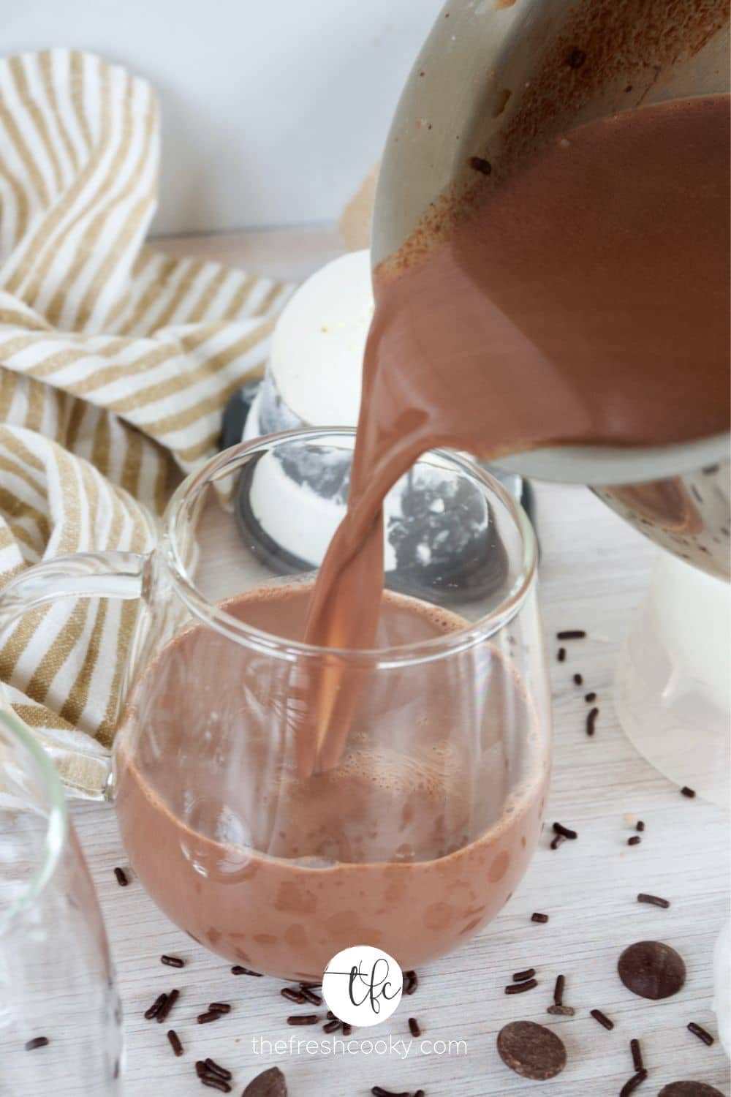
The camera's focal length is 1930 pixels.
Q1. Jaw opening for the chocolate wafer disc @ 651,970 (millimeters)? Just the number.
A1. 17

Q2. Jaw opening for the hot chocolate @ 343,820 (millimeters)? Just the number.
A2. 95

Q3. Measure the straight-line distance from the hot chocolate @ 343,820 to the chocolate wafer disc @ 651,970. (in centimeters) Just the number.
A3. 9.9

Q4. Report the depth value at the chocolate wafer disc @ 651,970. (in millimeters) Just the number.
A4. 481

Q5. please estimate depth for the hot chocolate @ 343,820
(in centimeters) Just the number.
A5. 43.5

